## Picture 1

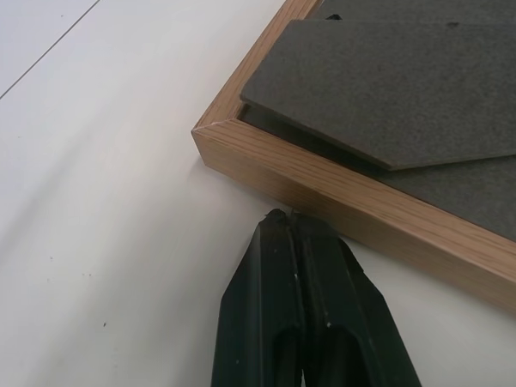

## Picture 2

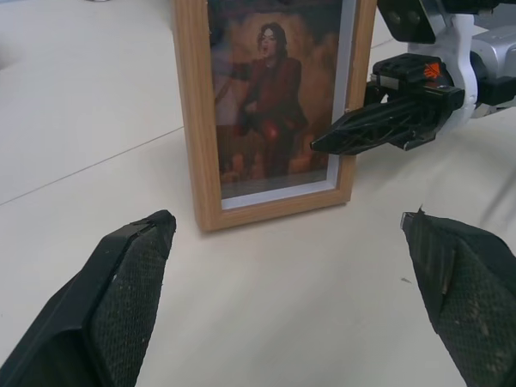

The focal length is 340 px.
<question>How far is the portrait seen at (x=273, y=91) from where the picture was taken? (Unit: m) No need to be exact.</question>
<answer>0.21 m</answer>
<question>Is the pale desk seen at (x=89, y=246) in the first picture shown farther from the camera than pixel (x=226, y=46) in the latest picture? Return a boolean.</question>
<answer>false</answer>
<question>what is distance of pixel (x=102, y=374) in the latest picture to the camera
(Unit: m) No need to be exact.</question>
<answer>0.06 m</answer>
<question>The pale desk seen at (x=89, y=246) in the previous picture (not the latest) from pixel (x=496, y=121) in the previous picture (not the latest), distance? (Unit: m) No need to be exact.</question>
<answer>0.12 m</answer>
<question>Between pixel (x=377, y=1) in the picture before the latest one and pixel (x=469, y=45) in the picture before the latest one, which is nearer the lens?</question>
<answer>pixel (x=469, y=45) in the picture before the latest one</answer>
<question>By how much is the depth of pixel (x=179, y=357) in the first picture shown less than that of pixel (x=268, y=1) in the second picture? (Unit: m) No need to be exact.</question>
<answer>0.09 m</answer>
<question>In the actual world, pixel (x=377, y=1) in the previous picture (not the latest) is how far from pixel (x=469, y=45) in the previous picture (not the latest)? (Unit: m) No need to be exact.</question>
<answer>0.04 m</answer>
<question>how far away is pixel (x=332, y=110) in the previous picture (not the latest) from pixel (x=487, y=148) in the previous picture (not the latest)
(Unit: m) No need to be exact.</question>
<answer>0.04 m</answer>
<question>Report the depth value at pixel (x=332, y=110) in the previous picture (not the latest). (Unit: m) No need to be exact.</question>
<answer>0.08 m</answer>
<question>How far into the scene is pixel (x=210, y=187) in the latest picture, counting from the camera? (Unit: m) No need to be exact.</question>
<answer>0.22 m</answer>
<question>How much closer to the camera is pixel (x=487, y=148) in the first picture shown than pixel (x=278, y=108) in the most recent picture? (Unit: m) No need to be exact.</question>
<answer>0.14 m</answer>
